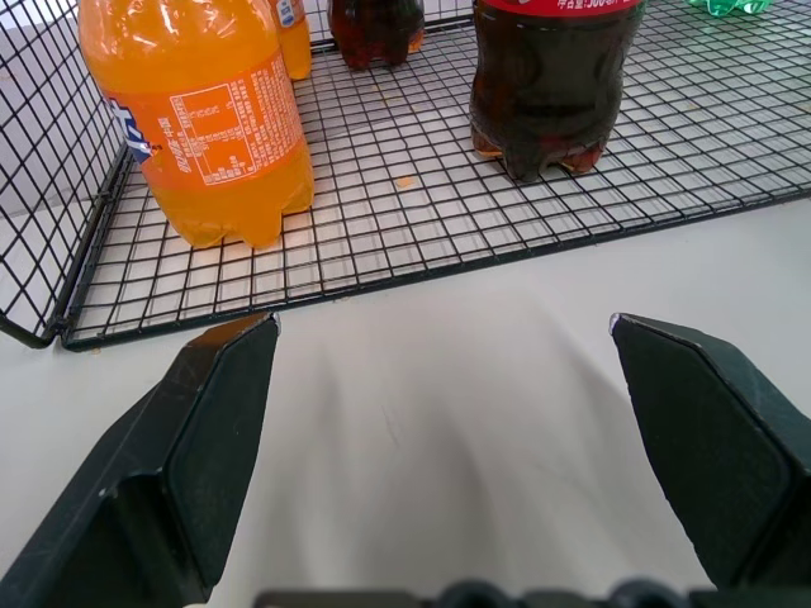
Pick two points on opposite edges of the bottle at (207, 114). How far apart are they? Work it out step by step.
Physical size ≈ 6.1 cm
Opposite edges: (124, 137), (291, 91)
Size in pixels = sqrt((291 - 124)^2 + (137 - 91)^2) = 173 px
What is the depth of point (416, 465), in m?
0.136
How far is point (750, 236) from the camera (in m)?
0.189
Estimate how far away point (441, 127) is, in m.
0.273
